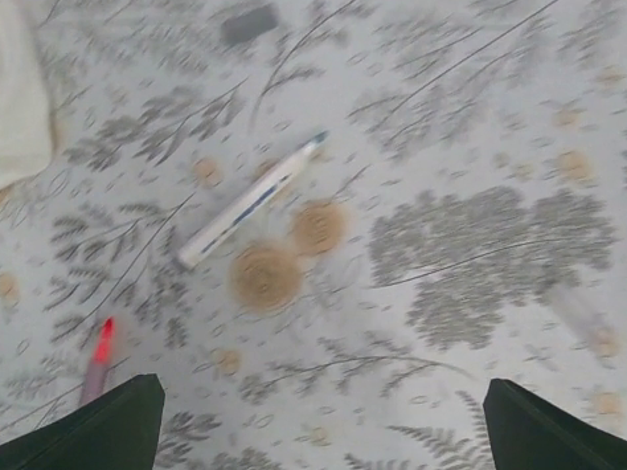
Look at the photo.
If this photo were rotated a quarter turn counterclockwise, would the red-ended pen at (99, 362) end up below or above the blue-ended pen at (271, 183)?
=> below
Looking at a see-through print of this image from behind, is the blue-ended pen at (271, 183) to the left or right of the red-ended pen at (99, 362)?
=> left
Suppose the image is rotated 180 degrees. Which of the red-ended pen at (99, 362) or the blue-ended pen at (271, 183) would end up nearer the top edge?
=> the red-ended pen
